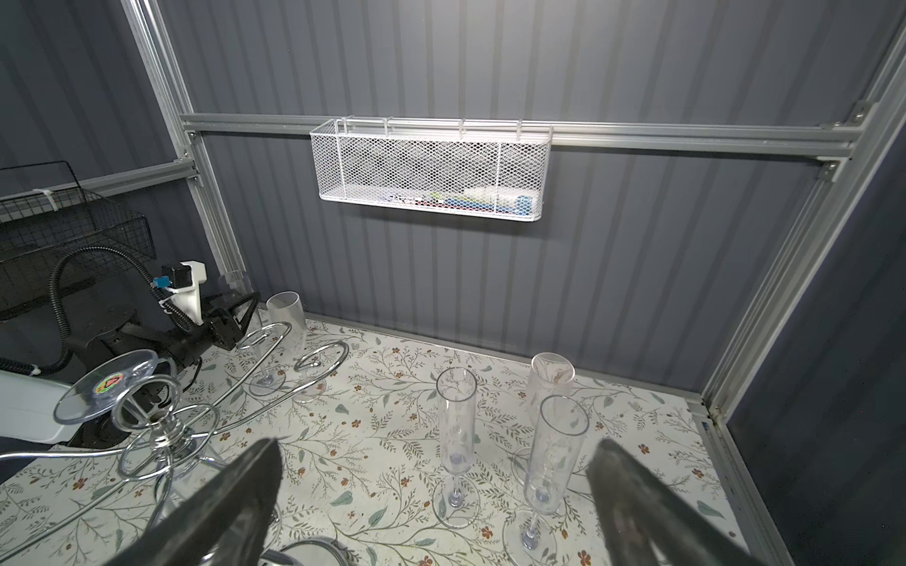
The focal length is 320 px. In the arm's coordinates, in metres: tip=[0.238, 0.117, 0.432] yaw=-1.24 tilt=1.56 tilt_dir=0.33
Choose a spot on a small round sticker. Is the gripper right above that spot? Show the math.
Small round sticker: at (111, 380)
Where the gripper would land: below the picture
Error right in the picture ≈ -0.275 m
Error up in the picture ≈ 0.142 m
Picture right, in the arm's axes = (cos(yaw), sin(yaw)) = (cos(-1.24), sin(-1.24)) = (0.325, -0.946)
Picture up, in the arm's axes = (-sin(yaw), cos(yaw)) = (0.946, 0.325)
Move = error right × picture right + error up × picture up = -0.275 × (0.325, -0.946) + 0.142 × (0.946, 0.325) = (0.045, 0.306) m
Target = tip + move = (0.238, 0.117) + (0.045, 0.306) = (0.283, 0.423) m
Length of the move = √(0.045² + 0.306²) = 0.309 m
Lined up (within 0.02 m)? 0.309 ≥ 0.02, so no
